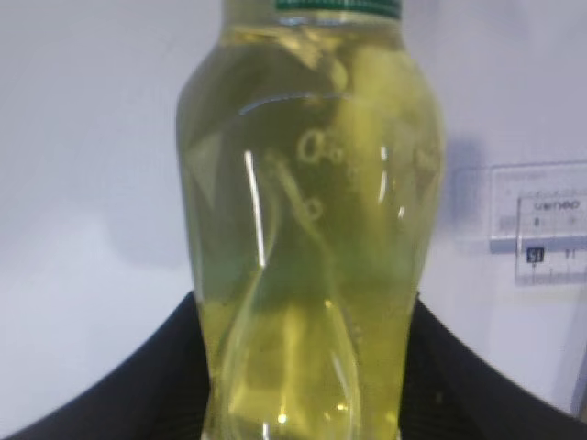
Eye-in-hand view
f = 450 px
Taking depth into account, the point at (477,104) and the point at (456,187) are 27 millimeters apart.
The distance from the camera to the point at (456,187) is 148 millimeters.
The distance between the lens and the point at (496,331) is 159 millimeters.
